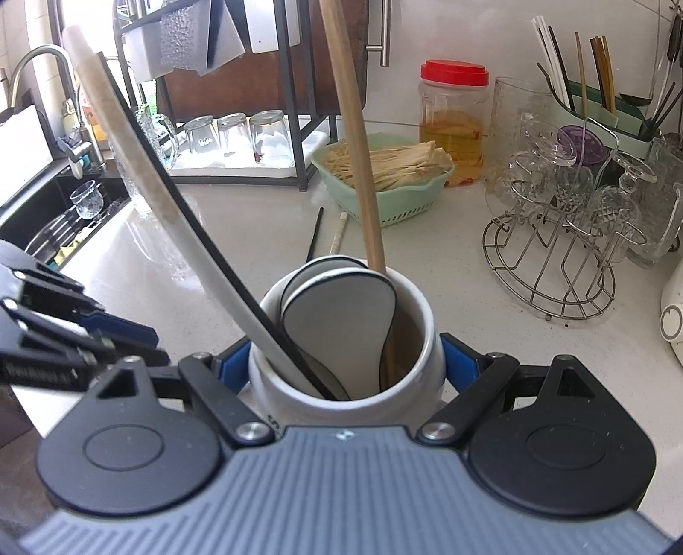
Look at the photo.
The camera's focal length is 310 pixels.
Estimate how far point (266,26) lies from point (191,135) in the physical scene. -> 10.5 inches
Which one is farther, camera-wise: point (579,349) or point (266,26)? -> Point (266,26)
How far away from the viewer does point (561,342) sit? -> 8.9 inches
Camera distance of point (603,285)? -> 10.0 inches
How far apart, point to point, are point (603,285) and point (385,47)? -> 15.5 inches
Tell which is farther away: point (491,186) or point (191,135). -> Point (191,135)
